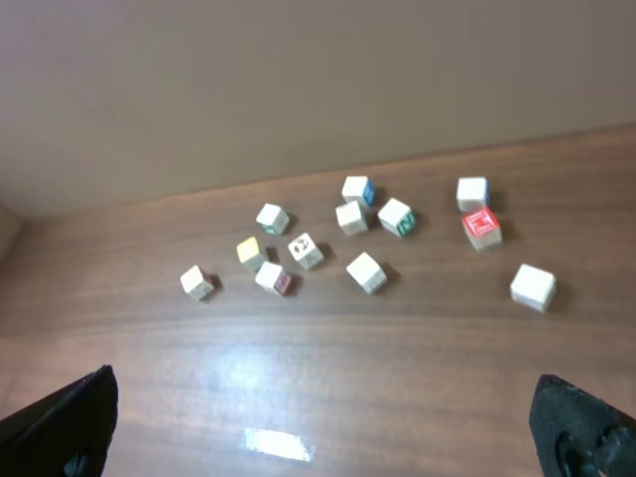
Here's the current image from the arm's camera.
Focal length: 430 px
Q: Which one is closer up, the spot at (104, 452) or the spot at (260, 447)?
A: spot at (104, 452)
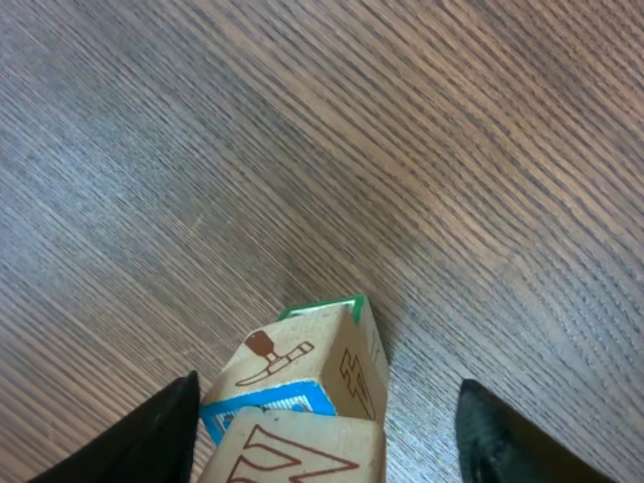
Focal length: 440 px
Q: Which one is closer up, the spot at (197, 153) or the spot at (36, 396)?
A: spot at (197, 153)
